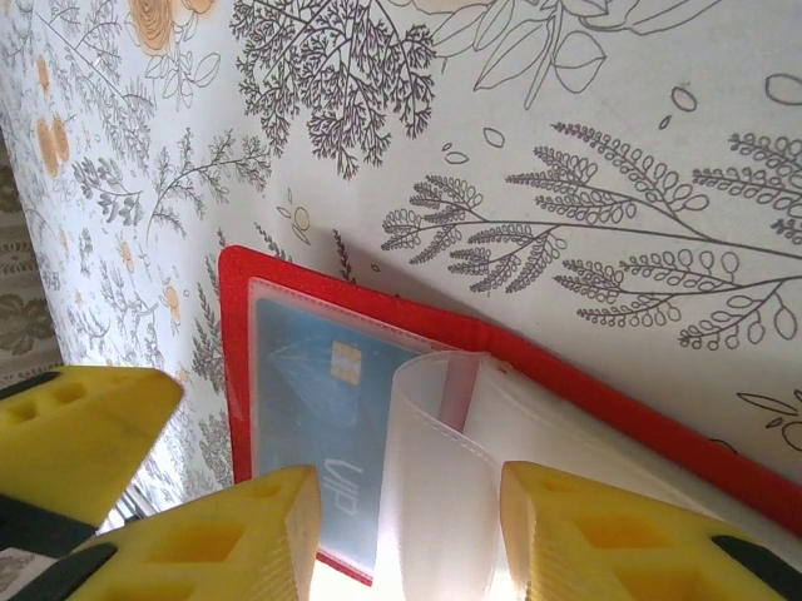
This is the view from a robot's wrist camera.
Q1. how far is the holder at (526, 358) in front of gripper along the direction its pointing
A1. 2.0 cm

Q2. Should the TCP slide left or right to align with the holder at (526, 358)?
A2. right

